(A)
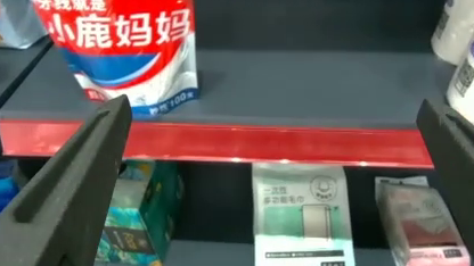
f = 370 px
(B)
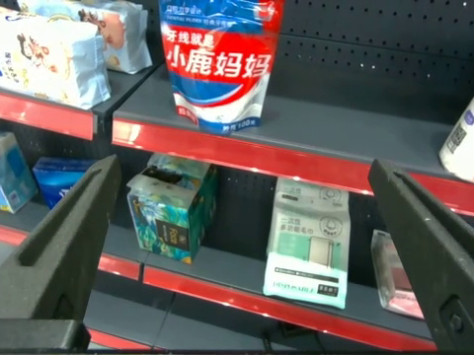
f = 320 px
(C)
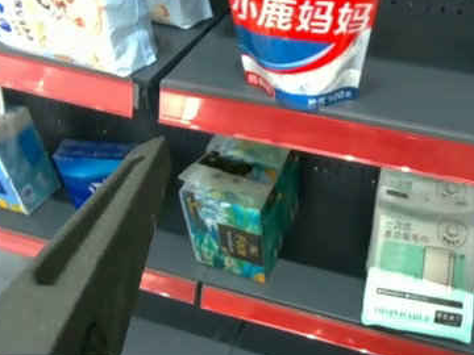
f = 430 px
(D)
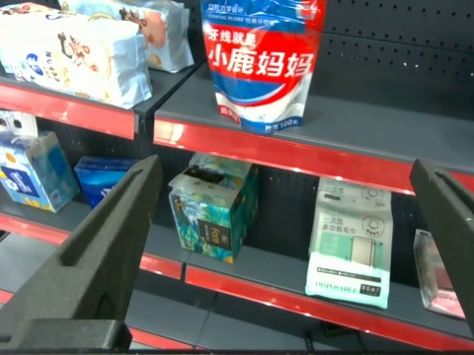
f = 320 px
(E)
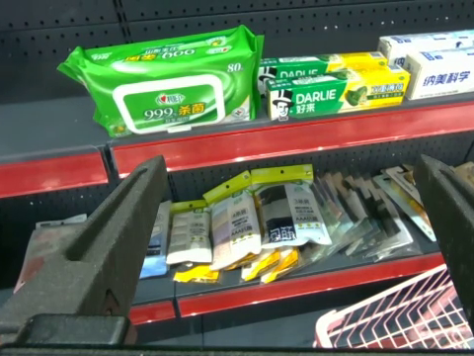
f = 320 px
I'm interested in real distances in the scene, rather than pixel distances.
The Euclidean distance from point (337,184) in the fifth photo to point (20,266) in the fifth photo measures 85.2 cm.
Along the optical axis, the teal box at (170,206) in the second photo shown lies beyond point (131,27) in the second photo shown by 8.8 cm.
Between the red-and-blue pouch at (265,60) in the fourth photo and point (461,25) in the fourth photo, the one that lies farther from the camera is point (461,25) in the fourth photo.
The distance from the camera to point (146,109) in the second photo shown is 47.6 cm.
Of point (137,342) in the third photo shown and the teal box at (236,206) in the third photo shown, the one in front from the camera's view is the teal box at (236,206) in the third photo shown.
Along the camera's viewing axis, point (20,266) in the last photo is 79.4 cm out.
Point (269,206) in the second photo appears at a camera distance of 87.2 cm.
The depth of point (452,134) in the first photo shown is 11.1 cm.
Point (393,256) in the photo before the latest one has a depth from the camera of 74.2 cm.
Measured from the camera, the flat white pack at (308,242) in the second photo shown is 69.9 cm away.
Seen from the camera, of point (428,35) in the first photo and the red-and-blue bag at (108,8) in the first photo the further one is point (428,35) in the first photo.
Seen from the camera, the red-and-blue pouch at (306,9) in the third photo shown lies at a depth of 38.1 cm.
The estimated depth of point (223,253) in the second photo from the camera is 75.6 cm.
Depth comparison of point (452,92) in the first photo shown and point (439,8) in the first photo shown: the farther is point (439,8) in the first photo shown.
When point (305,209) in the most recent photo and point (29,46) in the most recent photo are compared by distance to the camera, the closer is point (29,46) in the most recent photo.
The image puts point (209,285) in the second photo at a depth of 68.5 cm.
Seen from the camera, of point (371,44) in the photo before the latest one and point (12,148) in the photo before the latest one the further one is point (12,148) in the photo before the latest one.
